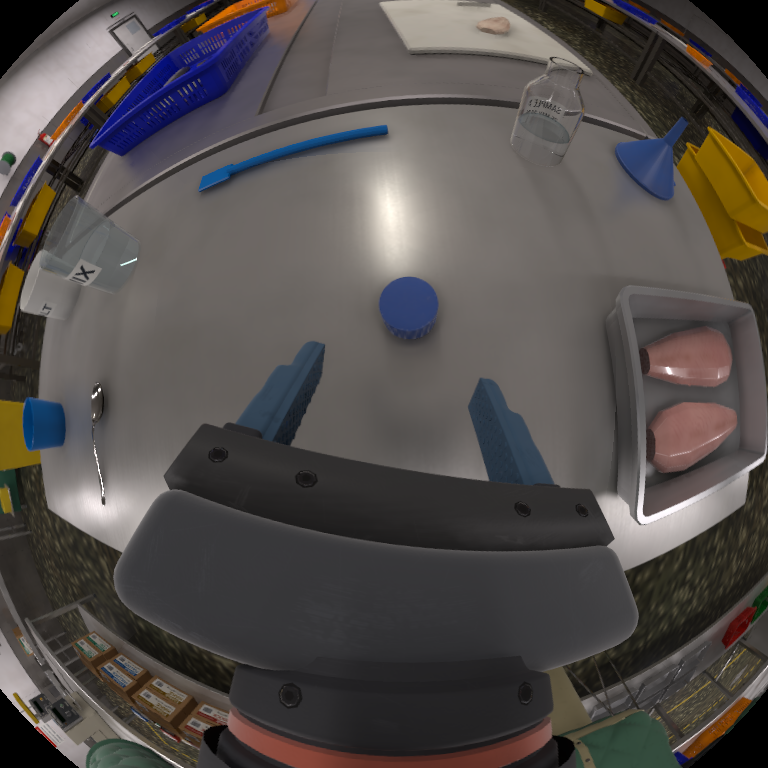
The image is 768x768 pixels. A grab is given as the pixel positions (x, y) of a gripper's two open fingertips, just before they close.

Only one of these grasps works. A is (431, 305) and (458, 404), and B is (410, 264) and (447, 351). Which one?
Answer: B

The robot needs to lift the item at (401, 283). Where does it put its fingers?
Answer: [[369, 315], [448, 309]]

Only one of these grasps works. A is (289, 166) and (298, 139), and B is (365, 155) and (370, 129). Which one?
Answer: A

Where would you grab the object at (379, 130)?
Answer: [[253, 177], [272, 148]]

